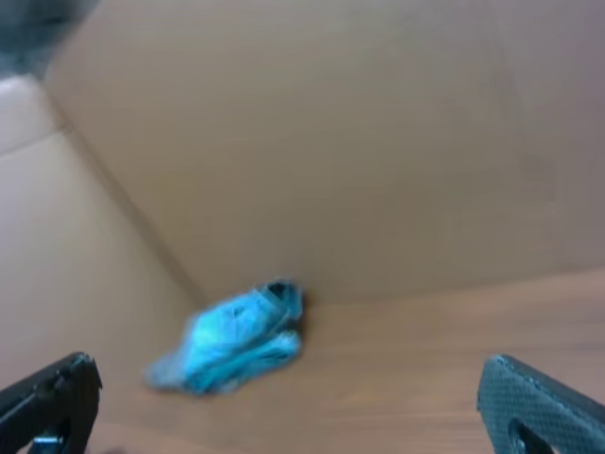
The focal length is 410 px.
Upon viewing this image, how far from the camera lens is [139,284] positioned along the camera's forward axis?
107.1 cm

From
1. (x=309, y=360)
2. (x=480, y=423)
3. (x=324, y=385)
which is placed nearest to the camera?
(x=480, y=423)

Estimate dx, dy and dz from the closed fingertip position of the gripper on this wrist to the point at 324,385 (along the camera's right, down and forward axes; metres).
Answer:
(0.037, 0.210, 0.540)

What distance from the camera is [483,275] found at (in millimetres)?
668

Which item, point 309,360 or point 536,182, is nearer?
point 536,182

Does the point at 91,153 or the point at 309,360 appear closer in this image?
the point at 309,360

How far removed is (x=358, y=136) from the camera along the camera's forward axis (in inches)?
26.03

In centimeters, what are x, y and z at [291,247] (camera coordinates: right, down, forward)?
(-2.3, 4.3, 85.9)

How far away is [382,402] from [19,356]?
776 millimetres

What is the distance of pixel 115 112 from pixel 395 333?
765mm

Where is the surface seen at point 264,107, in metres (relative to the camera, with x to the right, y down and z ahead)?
(-0.068, -0.210, 0.718)

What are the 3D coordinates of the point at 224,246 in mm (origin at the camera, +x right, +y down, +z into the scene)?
(-186, 46, 973)

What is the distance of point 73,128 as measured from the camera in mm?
1022

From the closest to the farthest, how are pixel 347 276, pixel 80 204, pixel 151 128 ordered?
pixel 347 276, pixel 151 128, pixel 80 204

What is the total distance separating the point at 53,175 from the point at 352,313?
2.553 feet

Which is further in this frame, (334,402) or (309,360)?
(309,360)

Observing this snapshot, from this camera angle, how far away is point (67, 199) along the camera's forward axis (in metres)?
0.979

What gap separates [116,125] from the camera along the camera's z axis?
36.95 inches

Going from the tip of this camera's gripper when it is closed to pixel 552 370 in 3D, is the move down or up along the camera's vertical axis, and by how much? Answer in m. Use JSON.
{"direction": "down", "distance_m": 0.125}

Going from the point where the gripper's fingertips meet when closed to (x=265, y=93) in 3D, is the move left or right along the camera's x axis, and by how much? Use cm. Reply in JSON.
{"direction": "left", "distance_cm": 6.1}

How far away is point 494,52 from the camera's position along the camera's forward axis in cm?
51.7

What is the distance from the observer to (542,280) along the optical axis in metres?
0.620

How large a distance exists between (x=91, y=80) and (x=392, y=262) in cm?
76.7

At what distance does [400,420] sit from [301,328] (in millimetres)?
370

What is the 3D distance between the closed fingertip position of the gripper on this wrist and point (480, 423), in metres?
0.436

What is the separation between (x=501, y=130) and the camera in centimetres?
55.6

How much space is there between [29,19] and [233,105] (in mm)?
552
